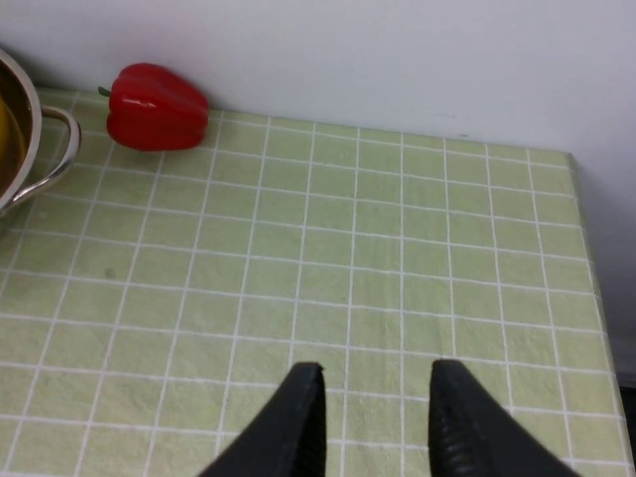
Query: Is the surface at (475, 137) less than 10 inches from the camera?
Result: No
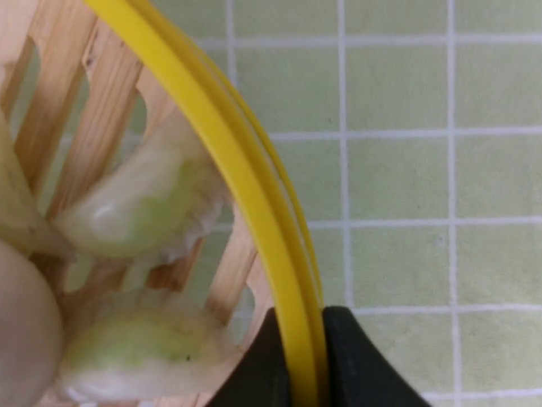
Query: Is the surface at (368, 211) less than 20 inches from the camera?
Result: Yes
